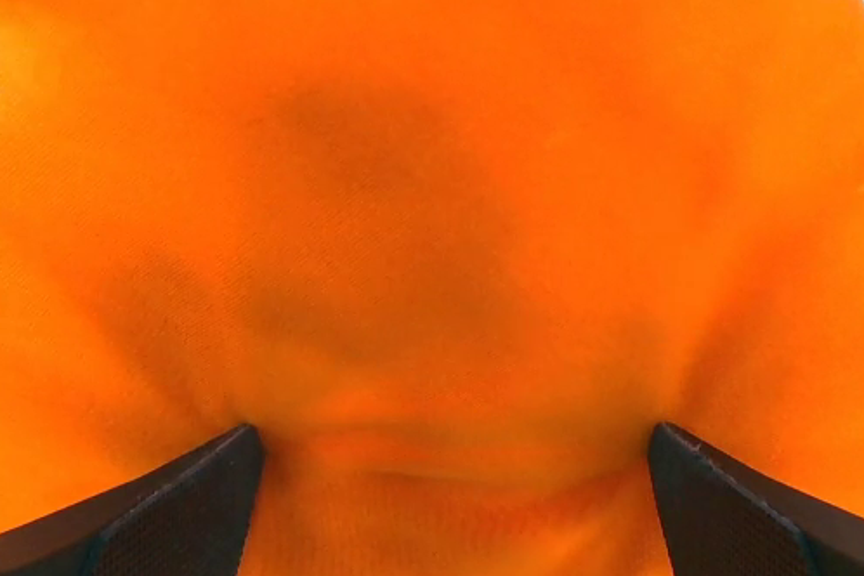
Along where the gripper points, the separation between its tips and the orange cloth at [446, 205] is 0.013 meters.
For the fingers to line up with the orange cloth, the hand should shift 0.001 meters to the left.
